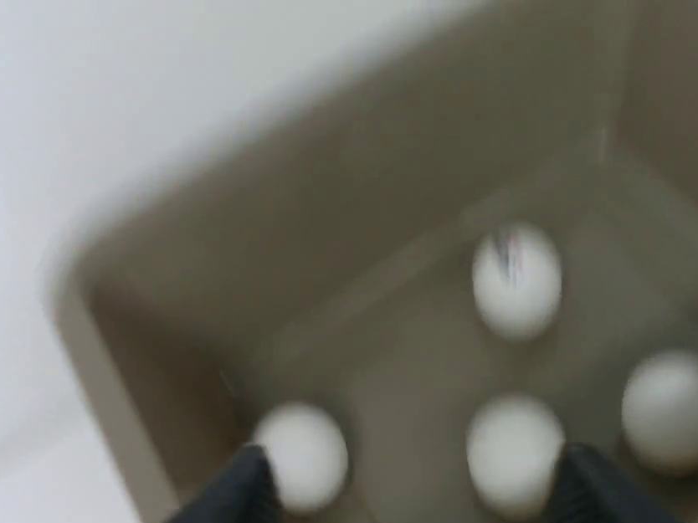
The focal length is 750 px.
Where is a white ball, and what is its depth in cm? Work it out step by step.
Pixel: (298, 433)
Edge pixels: (284, 405), (327, 504)
Size in the image = √((327 - 284)² + (504 - 405)²) = 108 px
True size ≈ 4.5 cm
Depth = focal length · true size / size in the image = 750 · 4.5 / 108 = 31.2 cm
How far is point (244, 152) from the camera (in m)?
0.283
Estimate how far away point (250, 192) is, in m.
0.292
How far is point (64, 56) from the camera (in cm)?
24.2
